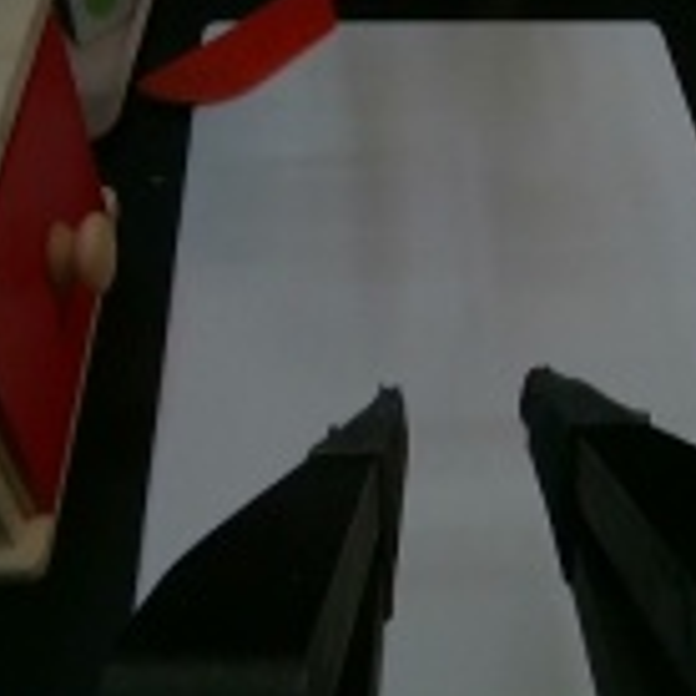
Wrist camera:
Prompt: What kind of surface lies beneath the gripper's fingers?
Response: A pale, plain, flat board or sheet with rounded corners lies beneath them, on a dark background.

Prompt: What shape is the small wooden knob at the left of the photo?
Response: Rounded, like a mushroom cap

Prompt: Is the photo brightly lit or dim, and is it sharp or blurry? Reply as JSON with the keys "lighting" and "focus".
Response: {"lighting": "dim", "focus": "blurry"}

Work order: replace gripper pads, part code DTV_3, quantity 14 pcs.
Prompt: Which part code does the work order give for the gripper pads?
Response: DTV_3

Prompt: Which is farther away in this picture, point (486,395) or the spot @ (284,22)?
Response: The spot @ (284,22)

